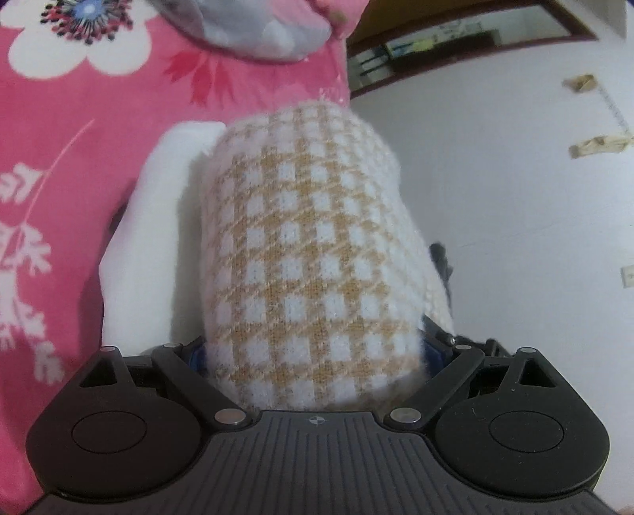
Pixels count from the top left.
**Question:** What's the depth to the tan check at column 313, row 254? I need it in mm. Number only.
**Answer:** 102

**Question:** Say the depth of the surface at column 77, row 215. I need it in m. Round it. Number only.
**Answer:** 0.18

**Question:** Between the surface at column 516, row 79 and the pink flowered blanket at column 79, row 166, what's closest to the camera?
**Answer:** pink flowered blanket at column 79, row 166

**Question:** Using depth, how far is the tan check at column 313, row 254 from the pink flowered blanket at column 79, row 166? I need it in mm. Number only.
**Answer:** 233

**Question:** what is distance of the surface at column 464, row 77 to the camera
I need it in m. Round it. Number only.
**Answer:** 1.25

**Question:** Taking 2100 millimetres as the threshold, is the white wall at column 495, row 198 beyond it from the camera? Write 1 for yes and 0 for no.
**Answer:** 0

